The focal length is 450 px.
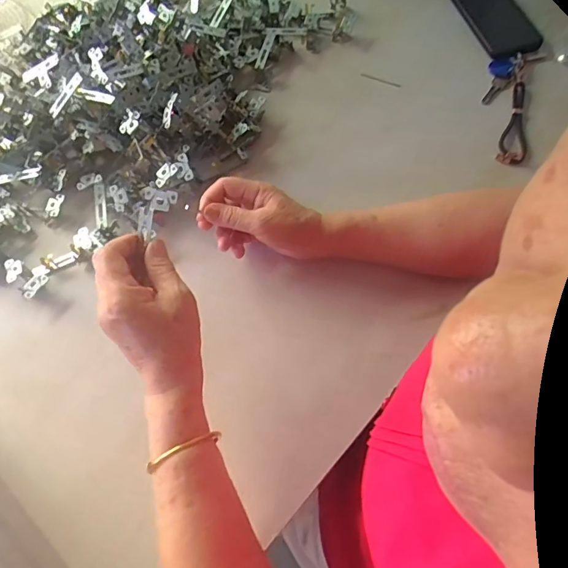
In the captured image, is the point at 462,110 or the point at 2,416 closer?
the point at 2,416

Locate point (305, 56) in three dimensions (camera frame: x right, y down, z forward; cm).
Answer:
(3.3, -34.8, 68.7)

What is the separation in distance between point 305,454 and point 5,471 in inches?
12.76

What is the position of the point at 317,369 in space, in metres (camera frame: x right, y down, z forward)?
(0.037, 0.096, 0.502)

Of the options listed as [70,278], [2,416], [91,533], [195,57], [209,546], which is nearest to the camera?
[209,546]

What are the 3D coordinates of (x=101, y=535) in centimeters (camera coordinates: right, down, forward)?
(-18.1, 25.0, 44.4)

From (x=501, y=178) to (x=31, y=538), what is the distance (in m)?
0.666

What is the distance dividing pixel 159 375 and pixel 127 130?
1.183 feet

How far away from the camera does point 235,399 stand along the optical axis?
484 mm

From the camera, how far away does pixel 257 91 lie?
654 millimetres

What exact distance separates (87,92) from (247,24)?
0.859 feet

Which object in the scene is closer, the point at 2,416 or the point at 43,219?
the point at 2,416

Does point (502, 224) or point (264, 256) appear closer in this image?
point (502, 224)

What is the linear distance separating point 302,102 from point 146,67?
218 mm

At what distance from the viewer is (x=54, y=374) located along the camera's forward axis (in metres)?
0.521

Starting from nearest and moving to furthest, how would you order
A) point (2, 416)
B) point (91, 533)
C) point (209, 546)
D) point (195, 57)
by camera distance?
point (209, 546)
point (91, 533)
point (2, 416)
point (195, 57)

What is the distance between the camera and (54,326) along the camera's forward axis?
0.535m

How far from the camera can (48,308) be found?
21.34 inches

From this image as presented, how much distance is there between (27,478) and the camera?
480 millimetres

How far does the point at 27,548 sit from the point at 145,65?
571 millimetres

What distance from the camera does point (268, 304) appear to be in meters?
0.527

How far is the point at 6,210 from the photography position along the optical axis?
0.591 metres

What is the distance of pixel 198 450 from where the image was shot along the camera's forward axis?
1.175 ft
